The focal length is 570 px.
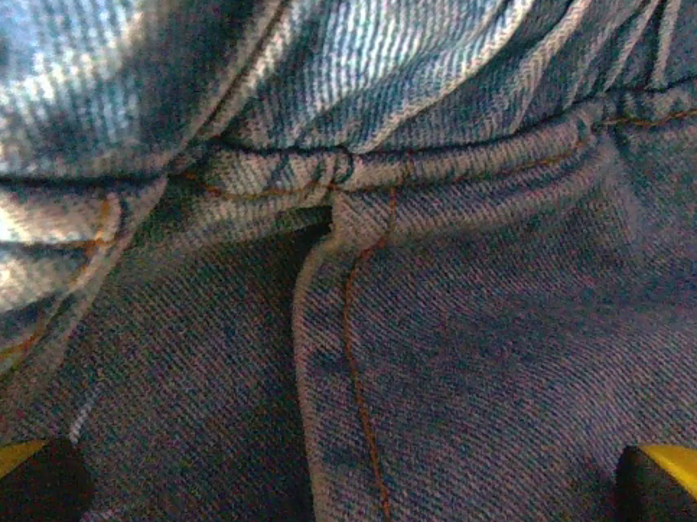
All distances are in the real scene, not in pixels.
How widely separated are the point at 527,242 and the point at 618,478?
0.156 ft

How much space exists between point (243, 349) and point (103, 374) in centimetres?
2.4

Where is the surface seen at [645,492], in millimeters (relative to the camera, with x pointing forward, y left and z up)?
(86, -45, -35)

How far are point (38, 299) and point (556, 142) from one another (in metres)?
0.10

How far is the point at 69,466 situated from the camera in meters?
0.09

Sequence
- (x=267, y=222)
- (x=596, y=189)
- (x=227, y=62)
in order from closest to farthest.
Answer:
(x=227, y=62), (x=267, y=222), (x=596, y=189)

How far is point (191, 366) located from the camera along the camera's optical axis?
0.10 m

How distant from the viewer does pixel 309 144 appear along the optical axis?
88mm

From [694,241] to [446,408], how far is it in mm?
82

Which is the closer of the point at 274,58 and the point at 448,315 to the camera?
the point at 274,58

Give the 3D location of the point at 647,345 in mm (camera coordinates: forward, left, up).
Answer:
(112, -59, -17)

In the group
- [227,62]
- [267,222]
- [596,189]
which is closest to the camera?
[227,62]

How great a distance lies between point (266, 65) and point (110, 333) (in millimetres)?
52

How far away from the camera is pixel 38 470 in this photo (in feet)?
0.27

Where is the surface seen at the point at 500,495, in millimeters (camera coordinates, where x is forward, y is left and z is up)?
(92, -25, -38)

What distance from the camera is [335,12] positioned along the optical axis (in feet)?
0.24

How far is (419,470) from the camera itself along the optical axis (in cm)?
9.1

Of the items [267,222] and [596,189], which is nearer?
[267,222]

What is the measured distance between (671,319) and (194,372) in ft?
0.32

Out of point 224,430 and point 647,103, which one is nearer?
point 224,430

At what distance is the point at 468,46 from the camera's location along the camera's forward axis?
8.8cm

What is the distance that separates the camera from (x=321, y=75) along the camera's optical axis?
80 millimetres

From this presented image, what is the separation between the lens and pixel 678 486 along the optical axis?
0.08m
